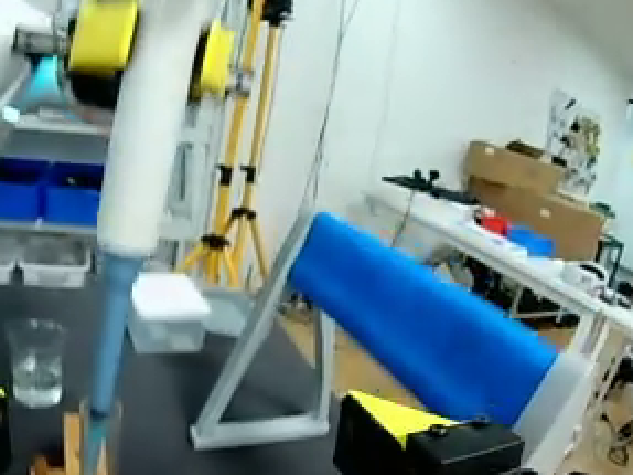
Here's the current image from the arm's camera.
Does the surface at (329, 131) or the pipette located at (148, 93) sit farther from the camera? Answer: The surface at (329, 131)
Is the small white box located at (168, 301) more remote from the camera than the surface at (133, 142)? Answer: Yes
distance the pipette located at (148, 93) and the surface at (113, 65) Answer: 0.017 m
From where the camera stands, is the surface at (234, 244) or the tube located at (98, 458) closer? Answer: The tube located at (98, 458)
